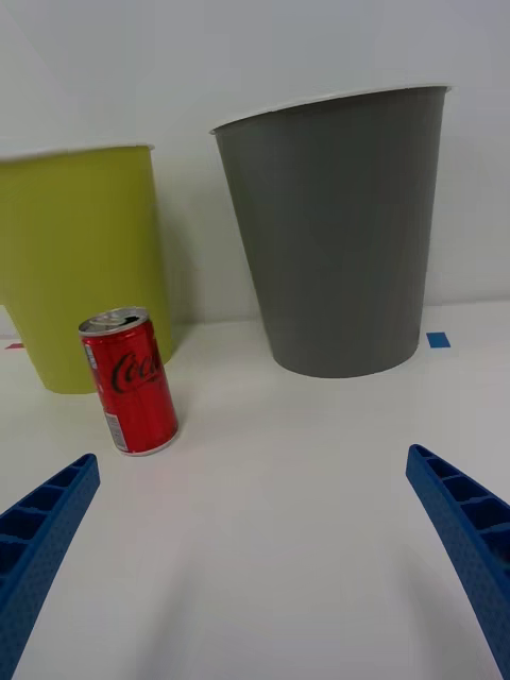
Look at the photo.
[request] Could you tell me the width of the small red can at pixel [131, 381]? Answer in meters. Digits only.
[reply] 0.048
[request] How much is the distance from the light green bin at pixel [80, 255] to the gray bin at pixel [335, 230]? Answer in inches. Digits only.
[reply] 9.0
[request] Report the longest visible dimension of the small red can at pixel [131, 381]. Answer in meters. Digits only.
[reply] 0.112
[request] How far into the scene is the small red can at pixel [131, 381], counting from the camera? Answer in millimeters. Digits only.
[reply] 296
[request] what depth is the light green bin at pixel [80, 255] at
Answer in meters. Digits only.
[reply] 0.380
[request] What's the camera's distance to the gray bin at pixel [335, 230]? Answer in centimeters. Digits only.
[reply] 33.2
